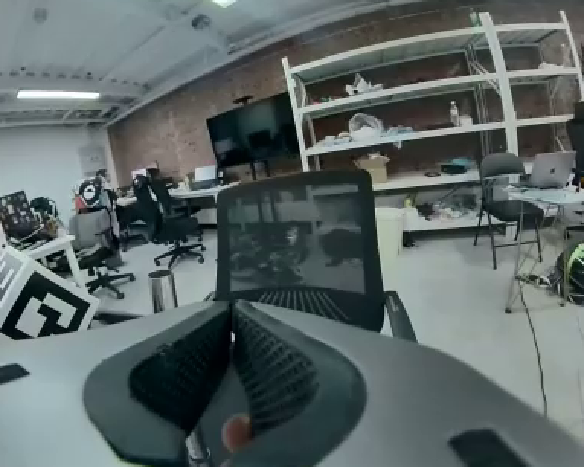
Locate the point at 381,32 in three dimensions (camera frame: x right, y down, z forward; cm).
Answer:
(125.8, -234.0, 220.6)

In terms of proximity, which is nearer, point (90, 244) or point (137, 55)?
point (90, 244)

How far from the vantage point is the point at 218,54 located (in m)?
2.759

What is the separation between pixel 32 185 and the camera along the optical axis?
2.696 meters

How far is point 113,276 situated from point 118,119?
3.947 metres

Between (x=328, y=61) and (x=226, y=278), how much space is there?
2.309 metres

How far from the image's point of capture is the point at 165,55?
2.562m

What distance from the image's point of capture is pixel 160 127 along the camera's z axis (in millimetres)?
3555

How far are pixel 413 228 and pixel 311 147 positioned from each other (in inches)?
53.87

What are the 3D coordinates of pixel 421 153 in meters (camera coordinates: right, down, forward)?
(1.556, -0.869, 2.556)

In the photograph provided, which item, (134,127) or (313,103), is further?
(134,127)

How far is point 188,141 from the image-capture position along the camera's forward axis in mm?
3478

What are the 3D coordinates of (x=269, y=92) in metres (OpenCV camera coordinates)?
(-0.246, -1.958, 2.850)

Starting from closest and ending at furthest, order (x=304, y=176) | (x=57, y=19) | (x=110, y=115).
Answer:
(x=304, y=176) < (x=57, y=19) < (x=110, y=115)

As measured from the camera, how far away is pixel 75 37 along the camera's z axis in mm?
1291

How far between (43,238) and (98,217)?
0.708 metres

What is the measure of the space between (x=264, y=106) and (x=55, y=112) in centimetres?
446.3

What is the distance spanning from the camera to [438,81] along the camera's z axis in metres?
1.774

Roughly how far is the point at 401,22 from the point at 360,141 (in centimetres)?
173.7

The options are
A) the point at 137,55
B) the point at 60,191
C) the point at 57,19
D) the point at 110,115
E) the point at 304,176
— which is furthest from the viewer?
the point at 110,115

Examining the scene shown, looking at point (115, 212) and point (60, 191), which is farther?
point (60, 191)

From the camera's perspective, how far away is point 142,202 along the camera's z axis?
7.527 ft

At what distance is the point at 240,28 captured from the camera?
95.78 inches
